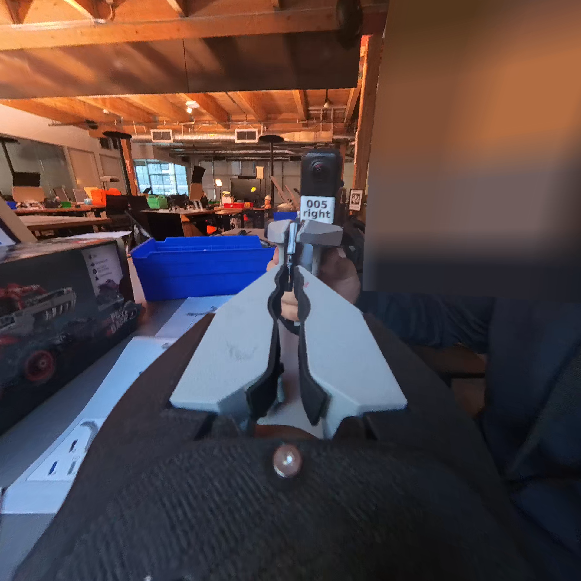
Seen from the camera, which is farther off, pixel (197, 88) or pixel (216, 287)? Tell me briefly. I think pixel (197, 88).
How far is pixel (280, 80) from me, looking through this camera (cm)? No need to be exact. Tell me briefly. Roughly 344 cm from the viewpoint.
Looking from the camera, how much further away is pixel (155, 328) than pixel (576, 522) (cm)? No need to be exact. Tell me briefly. Around 23 cm deeper.
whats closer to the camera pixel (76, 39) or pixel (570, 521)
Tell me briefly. The nearer one is pixel (570, 521).
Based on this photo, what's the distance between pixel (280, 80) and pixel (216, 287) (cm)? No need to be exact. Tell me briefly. The distance is about 416 cm.
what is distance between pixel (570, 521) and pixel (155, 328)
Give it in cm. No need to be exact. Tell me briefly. Estimated: 47 cm.
